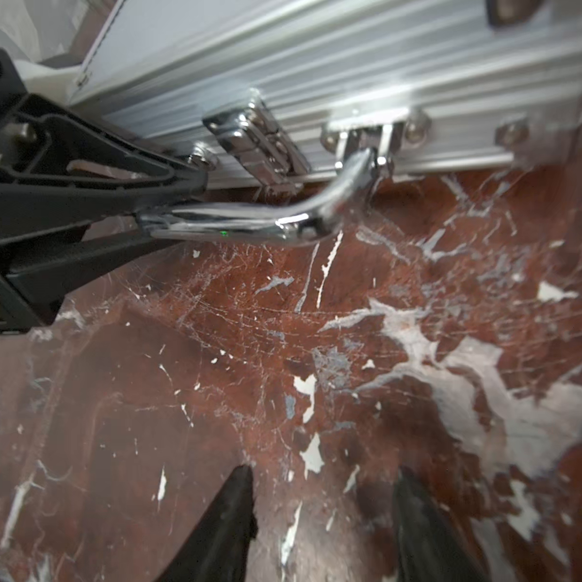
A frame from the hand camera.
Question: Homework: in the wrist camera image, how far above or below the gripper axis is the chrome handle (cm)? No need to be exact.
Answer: Go 6cm up.

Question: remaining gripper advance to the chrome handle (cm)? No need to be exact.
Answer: The chrome handle: 3cm.

